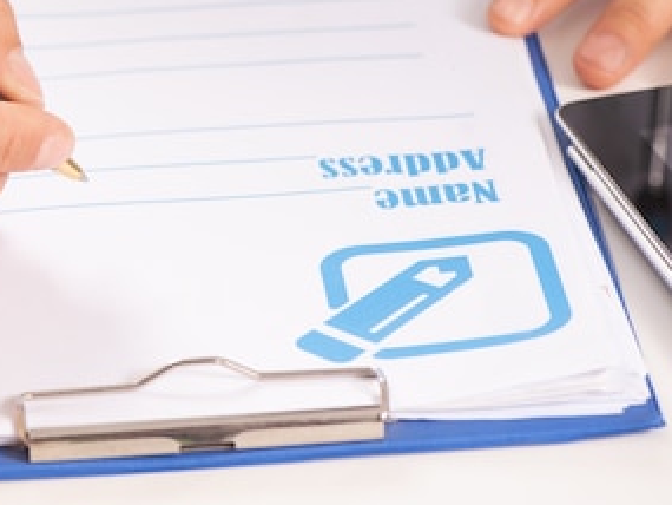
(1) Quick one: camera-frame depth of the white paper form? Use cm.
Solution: 77.6
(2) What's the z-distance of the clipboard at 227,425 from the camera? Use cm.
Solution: 69.1
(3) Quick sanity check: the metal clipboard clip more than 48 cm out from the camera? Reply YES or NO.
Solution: YES
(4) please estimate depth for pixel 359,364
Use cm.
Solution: 70.9
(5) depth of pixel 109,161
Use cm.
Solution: 78.6
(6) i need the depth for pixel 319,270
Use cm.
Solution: 74.2
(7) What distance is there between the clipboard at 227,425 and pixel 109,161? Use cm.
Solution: 11.6
